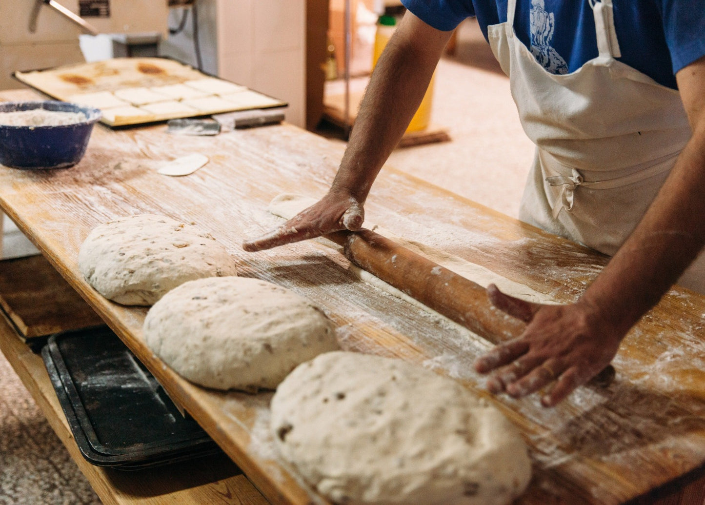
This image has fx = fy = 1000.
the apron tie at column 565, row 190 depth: 1.59 m
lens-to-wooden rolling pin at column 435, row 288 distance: 1.32 m
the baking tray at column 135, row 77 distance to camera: 2.29 m
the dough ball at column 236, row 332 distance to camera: 1.20 m
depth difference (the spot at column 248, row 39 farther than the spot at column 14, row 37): 0.90 m
